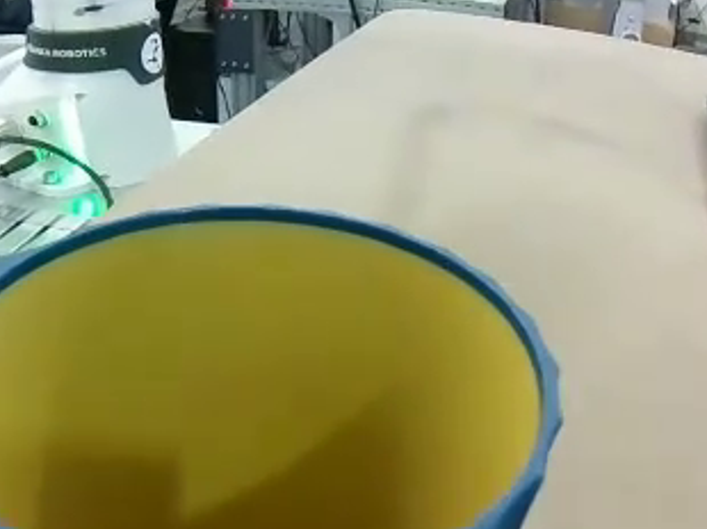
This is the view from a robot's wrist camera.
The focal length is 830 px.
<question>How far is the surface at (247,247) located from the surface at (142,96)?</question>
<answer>0.624 meters</answer>
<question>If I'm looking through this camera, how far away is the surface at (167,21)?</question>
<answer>2.467 meters</answer>
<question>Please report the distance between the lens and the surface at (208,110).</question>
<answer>2.426 meters</answer>
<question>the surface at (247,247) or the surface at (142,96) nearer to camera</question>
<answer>the surface at (247,247)</answer>
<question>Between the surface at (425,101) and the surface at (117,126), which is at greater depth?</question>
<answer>the surface at (117,126)</answer>
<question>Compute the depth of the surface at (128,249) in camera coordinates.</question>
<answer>0.116 meters</answer>
